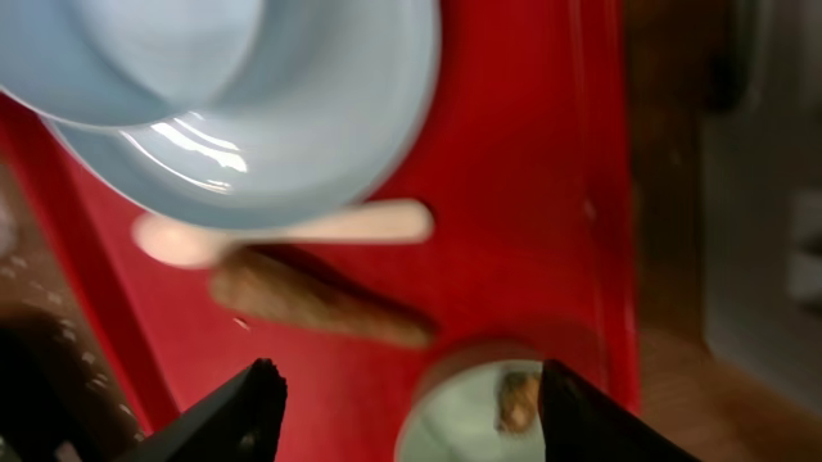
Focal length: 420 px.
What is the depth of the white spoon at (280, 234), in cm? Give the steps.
True span ≈ 15.9 cm
Edges: (137, 242), (432, 226)
Span in pixels = sqrt((432 - 137)^2 + (242 - 226)^2) = 295 px
Distance = focal length * true span / span in pixels = 420 * 15.9 / 295 = 22.6 cm
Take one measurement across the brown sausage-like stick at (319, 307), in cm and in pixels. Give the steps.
True span ≈ 12.4 cm
Edges: (216, 271), (425, 345)
Span in pixels = sqrt((425 - 216)^2 + (345 - 271)^2) = 222 px
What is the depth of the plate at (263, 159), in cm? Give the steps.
True span ≈ 16.6 cm
Edges: (129, 197), (438, 35)
Span in pixels = sqrt((438 - 129)^2 + (197 - 35)^2) = 349 px
Distance = focal length * true span / span in pixels = 420 * 16.6 / 349 = 20.0 cm
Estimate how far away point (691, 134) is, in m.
0.23
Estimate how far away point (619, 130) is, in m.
0.21
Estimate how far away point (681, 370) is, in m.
0.28
